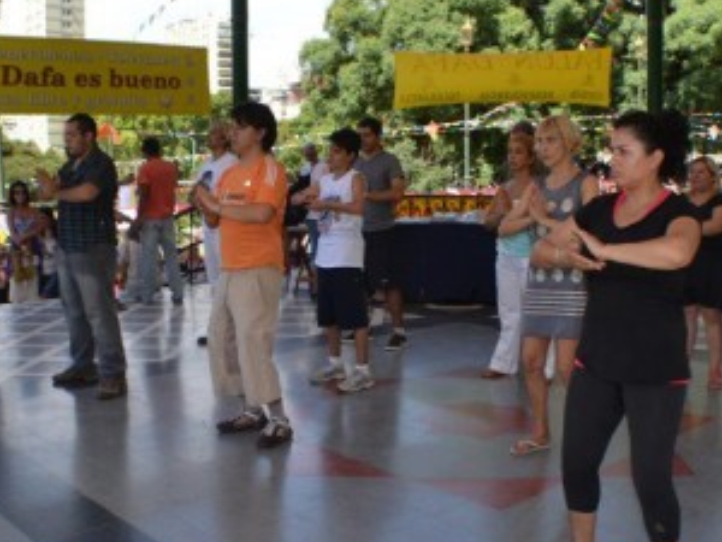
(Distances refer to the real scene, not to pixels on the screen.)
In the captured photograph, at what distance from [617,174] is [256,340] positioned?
2618 mm

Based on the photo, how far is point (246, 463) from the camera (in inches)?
210

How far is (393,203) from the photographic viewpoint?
789 centimetres

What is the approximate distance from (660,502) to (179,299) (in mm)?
7864

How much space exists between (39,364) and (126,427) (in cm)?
216

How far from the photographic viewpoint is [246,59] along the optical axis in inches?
383

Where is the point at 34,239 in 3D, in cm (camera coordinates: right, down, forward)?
(-363, -35, 1144)

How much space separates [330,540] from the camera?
169 inches

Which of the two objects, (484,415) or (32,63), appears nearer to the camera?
(484,415)

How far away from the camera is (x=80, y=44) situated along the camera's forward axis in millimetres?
9474

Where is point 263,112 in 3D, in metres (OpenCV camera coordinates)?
(-0.51, -0.82, 5.34)

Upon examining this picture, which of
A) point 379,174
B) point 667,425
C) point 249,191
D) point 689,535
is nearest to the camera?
point 667,425

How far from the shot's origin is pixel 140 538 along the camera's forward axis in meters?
4.33

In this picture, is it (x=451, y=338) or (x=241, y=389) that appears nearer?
(x=241, y=389)

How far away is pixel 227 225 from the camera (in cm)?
539

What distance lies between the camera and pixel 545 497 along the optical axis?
4788 millimetres

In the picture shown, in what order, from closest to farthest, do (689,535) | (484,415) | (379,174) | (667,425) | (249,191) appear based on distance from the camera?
(667,425), (689,535), (249,191), (484,415), (379,174)

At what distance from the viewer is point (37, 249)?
11.7 meters

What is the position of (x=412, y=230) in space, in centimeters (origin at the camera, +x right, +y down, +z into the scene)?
(51, -41, 1031)

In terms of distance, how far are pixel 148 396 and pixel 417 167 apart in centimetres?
1805

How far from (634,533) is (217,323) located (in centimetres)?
250

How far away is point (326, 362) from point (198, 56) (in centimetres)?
394

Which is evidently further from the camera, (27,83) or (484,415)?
(27,83)
